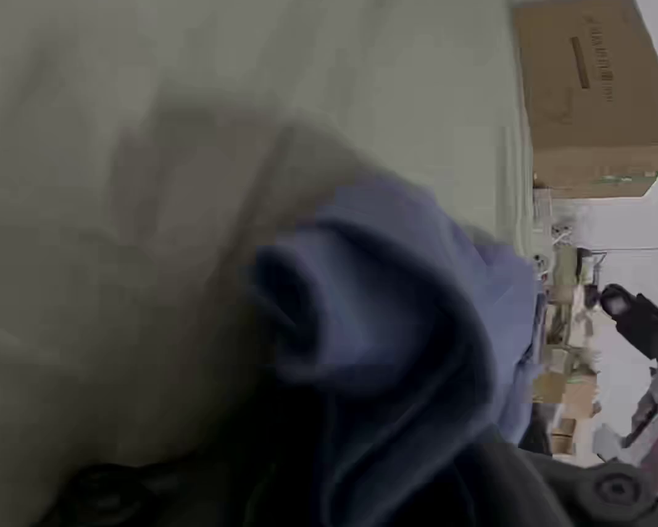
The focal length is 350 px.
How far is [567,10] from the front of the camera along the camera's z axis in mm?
805

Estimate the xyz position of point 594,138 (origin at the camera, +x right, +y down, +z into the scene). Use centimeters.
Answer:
(77.1, -33.8, 77.7)

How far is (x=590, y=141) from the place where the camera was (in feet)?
2.577

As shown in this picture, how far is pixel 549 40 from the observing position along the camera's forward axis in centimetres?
85.5

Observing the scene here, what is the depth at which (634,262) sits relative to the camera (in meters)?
2.398

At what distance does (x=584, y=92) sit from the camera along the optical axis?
2.589 ft

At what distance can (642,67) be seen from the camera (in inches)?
26.08

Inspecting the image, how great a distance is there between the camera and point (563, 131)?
2.739 feet

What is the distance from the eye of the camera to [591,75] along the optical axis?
772 millimetres

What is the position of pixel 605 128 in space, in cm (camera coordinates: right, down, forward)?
(80.6, -36.6, 75.5)

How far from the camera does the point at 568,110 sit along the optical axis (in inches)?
32.40
